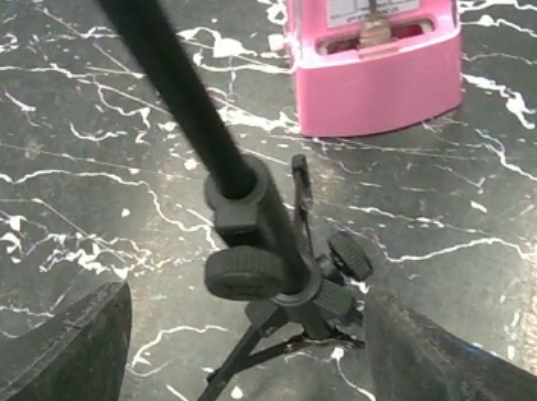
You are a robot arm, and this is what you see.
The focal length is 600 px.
**Question:** If the camera turned toward the pink metronome and badly overshot, from which edge of the view would the pink metronome leave, right or left?
**Answer:** Left

**Question:** Is the pink metronome inside a full-height crop that spans from the image's left edge to the gripper?
**Answer:** No

